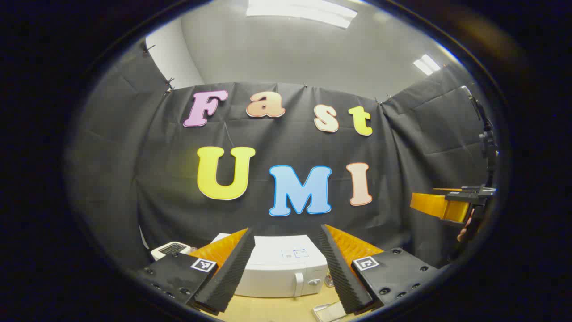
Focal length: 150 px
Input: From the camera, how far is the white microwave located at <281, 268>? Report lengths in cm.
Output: 34.4
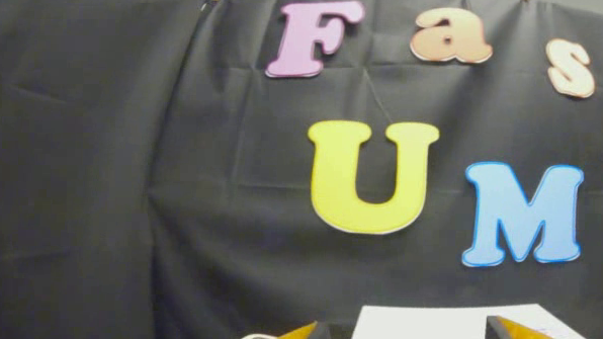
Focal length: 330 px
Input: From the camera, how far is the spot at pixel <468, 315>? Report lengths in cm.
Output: 55.1
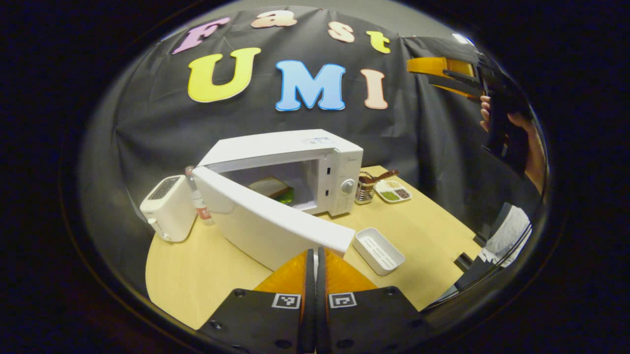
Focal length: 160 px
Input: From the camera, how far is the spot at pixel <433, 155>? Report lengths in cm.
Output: 79.6
